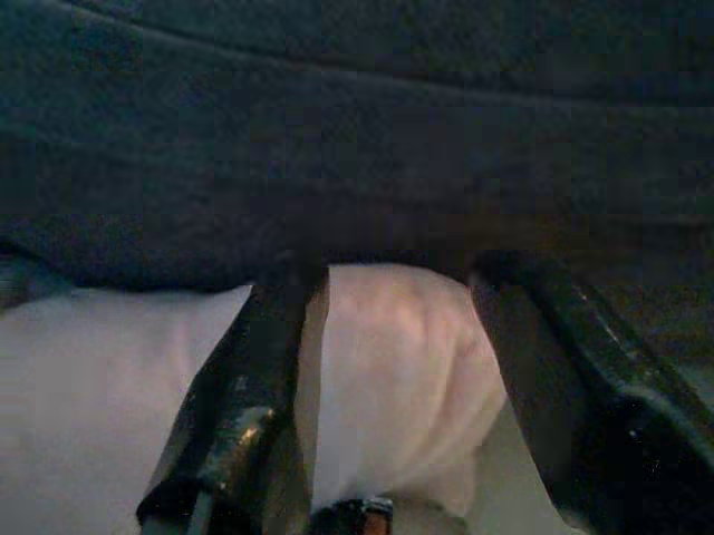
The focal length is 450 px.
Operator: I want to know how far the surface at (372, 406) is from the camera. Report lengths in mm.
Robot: Approx. 163 mm.
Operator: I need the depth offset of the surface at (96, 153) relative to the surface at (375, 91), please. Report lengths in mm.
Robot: Approx. 24 mm.
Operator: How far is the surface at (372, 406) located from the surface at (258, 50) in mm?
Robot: Approx. 122 mm.
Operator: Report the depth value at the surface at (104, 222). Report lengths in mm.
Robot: Approx. 184 mm.
